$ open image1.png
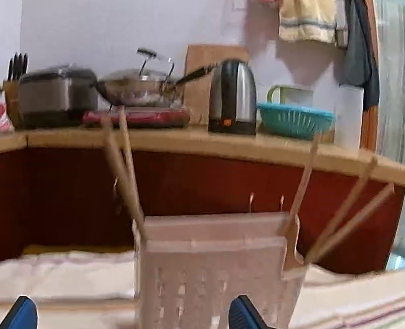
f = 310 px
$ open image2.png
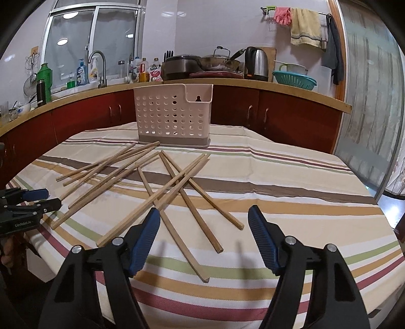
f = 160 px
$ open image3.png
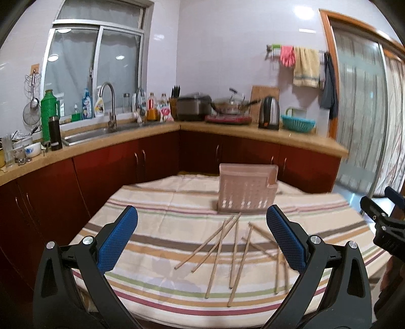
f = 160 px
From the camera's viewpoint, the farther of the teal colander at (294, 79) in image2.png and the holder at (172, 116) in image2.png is the teal colander.
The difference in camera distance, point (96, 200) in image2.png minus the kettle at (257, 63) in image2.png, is -476 mm.
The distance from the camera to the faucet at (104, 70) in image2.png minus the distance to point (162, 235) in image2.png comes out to 751 mm.
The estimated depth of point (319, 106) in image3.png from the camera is 918 mm.
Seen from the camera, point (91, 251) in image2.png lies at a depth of 65 mm.
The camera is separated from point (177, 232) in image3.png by 392 mm.
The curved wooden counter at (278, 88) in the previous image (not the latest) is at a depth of 525 mm.
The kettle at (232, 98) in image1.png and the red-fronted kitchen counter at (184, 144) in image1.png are 221 mm apart.
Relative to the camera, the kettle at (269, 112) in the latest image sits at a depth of 893 mm.
